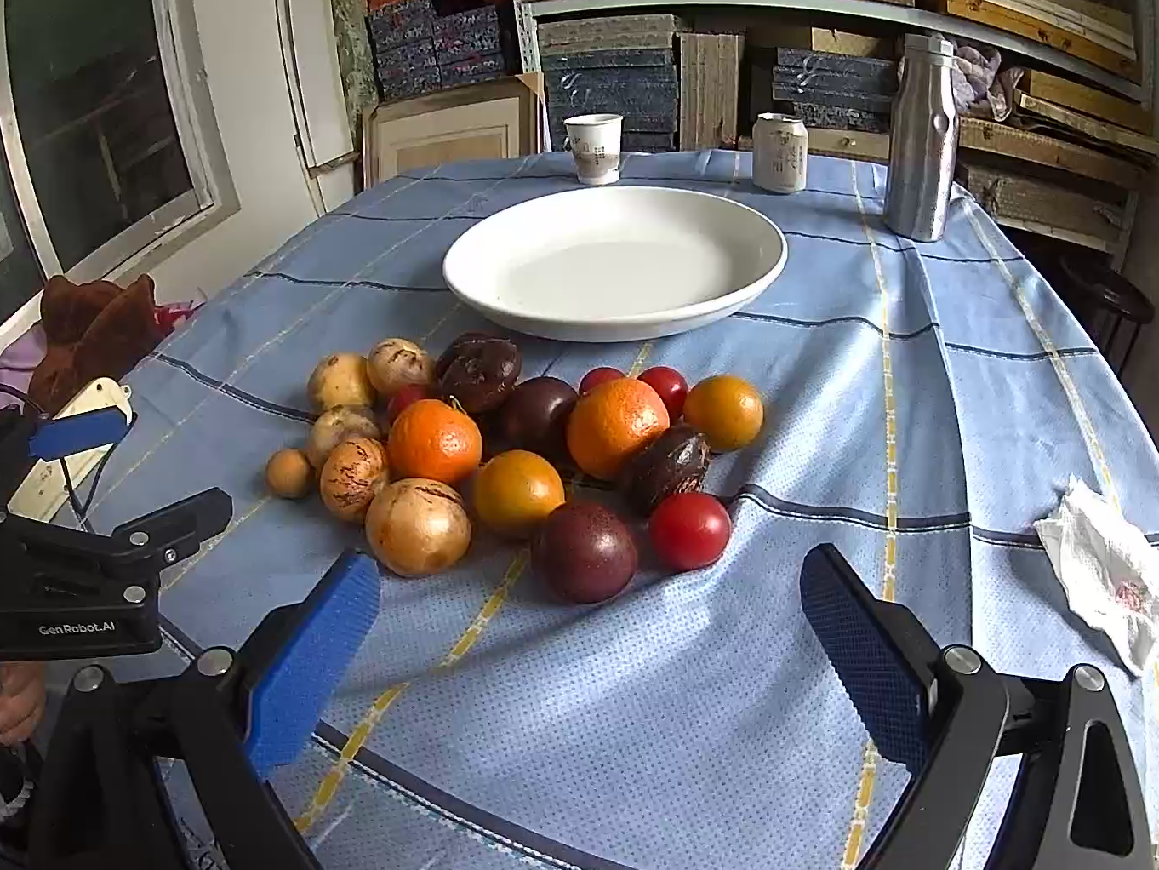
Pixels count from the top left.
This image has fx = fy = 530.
With the camera turned upside down around its lens axis, which side of the silver bottle near 922,155 would the paper cup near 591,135 be on, left or right?

right

If columns are counted from the image's right edge, is the dark purple fruit near 582,546's column number minus the silver bottle near 922,155's positive or negative?

positive

Does the dark purple fruit near 582,546 fail to be nearer the lens than the paper cup?

no

Suppose a radar at the camera lens pinged once. Would the echo off the paper cup arrive before the echo off the dark purple fruit near 582,546?

no

